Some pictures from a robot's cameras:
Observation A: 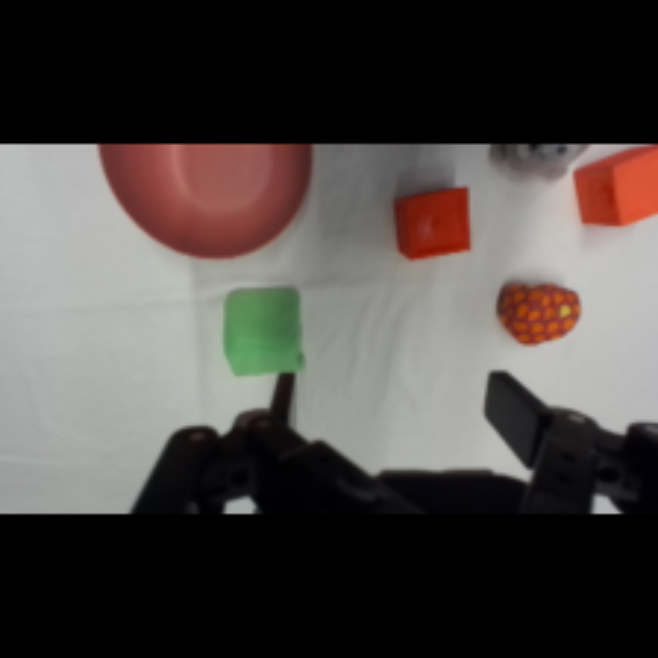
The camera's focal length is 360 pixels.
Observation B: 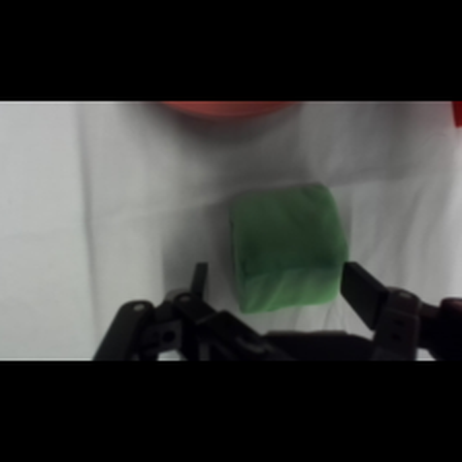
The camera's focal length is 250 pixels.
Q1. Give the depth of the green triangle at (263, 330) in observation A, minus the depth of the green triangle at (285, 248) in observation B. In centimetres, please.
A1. 19.6

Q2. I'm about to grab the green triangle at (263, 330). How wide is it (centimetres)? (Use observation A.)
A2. 7.7

